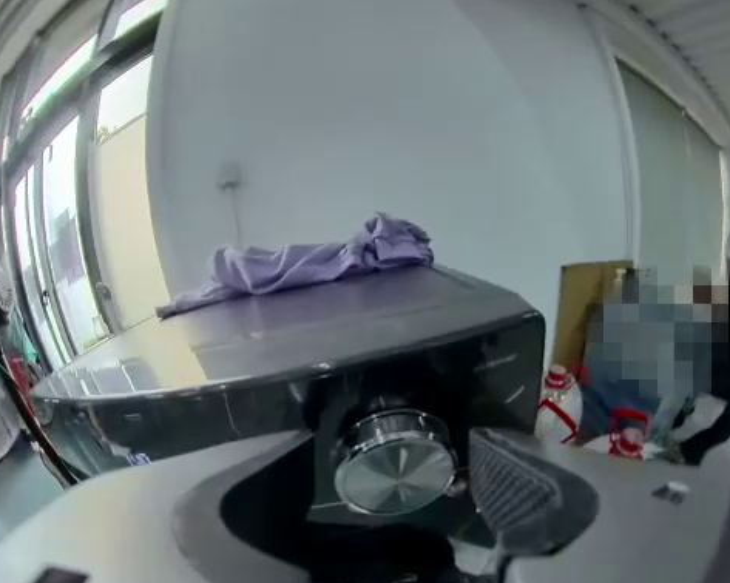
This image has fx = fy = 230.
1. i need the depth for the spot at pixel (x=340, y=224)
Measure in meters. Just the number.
0.811
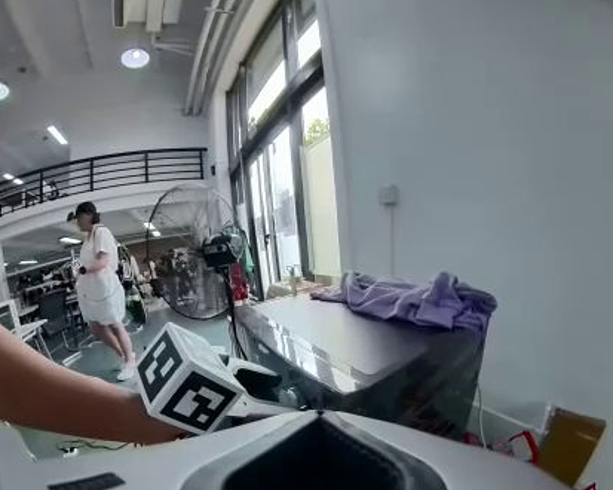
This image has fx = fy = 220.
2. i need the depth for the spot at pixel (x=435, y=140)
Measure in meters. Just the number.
0.807
